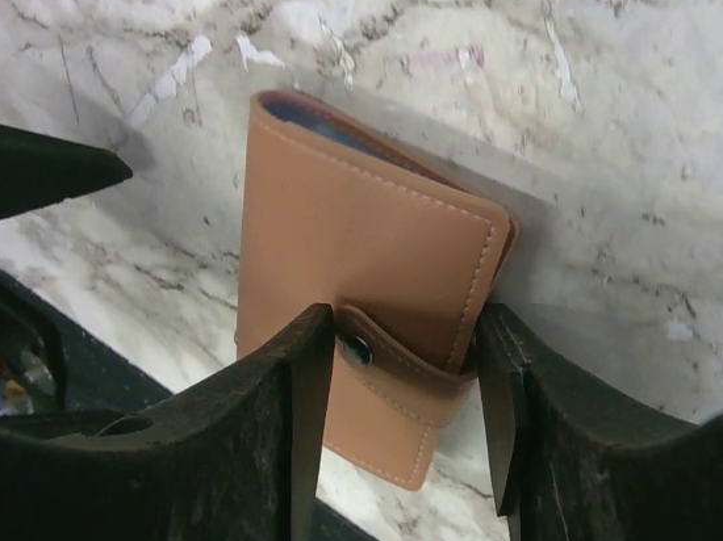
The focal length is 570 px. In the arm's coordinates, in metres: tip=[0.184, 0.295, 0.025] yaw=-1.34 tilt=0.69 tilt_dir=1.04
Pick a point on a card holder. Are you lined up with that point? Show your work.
Card holder: at (372, 239)
Going straight down, the gripper lands at: (406, 314)
Error right in the image ≈ -0.006 m
Error up in the image ≈ 0.022 m
Image right, in the arm's axes = (cos(yaw), sin(yaw)) = (cos(-1.34), sin(-1.34)) = (0.229, -0.973)
Image up, in the arm's axes = (-sin(yaw), cos(yaw)) = (0.973, 0.229)
Move = error right · image right + error up · image up = -0.006 · (0.229, -0.973) + 0.022 · (0.973, 0.229) = (0.020, 0.011) m
New position = tip + move = (0.184, 0.295) + (0.020, 0.011) = (0.204, 0.306) m
Length of the move = √(0.020² + 0.011²) = 0.023 m
Lined up (within 0.02 m)? 0.023 ≥ 0.02, so no
